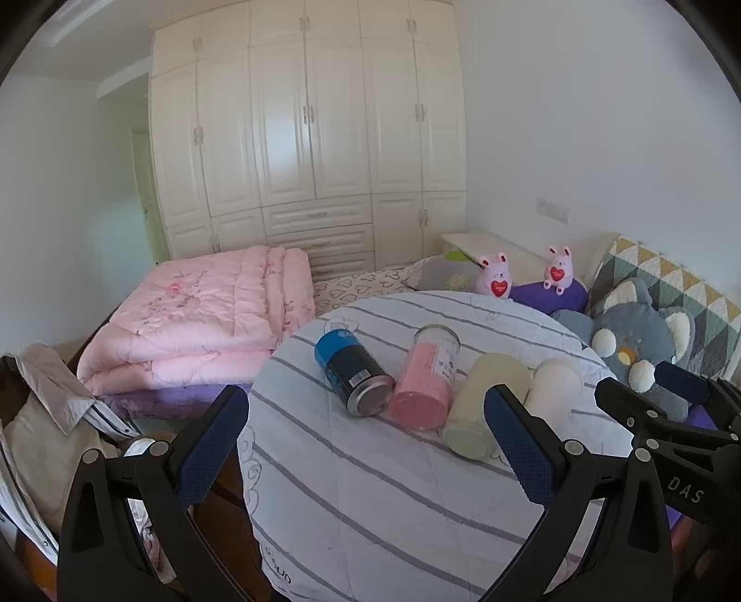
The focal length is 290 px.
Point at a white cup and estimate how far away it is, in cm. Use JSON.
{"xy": [553, 390], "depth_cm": 25.6}
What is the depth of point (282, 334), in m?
0.925
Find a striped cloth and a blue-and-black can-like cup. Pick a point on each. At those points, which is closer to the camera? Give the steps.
Striped cloth: pixel (371, 500), depth ≈ 22.4 cm
Blue-and-black can-like cup: pixel (352, 370), depth ≈ 31.8 cm
Compare the depths: 22.4 < 31.8
Closer to the camera: striped cloth
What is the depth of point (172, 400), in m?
0.829
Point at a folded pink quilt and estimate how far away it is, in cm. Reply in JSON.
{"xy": [199, 319], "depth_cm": 83.4}
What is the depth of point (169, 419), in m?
0.879
